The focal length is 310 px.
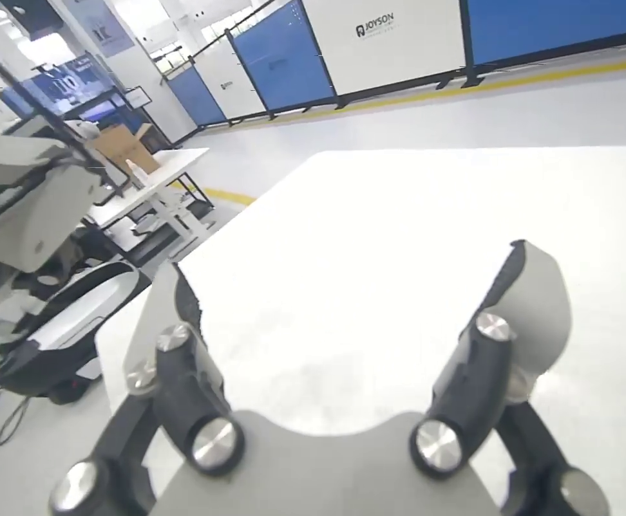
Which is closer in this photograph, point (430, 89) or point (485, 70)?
point (485, 70)

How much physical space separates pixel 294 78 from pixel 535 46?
7.012 ft

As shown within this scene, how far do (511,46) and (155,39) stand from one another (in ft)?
17.691

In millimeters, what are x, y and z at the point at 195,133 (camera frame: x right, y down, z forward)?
(-1897, -2077, 4899)

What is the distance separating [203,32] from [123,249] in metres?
4.451

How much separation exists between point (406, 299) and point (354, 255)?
0.336 ft

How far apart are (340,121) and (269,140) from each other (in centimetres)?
79.9

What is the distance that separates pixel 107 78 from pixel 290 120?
2897 mm

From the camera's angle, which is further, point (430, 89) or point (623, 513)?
point (430, 89)

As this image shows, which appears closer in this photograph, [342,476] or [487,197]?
[342,476]

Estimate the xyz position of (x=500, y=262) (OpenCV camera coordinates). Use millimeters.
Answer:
(188, 4, 272)

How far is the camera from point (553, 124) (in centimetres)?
133.0

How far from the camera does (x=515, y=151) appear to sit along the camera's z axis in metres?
0.369

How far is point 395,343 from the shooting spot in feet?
0.876

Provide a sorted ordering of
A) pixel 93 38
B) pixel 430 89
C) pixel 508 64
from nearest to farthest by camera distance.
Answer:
pixel 508 64 < pixel 430 89 < pixel 93 38

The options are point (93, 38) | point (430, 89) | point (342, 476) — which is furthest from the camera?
point (93, 38)

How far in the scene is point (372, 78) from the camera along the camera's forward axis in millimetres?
2477

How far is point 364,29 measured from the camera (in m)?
2.234

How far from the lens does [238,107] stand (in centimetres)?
389.2

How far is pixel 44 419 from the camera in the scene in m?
1.552

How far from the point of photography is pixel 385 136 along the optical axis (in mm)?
1965

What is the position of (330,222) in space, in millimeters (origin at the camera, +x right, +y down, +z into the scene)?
(33, -55, 454)

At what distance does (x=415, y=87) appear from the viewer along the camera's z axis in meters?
2.333
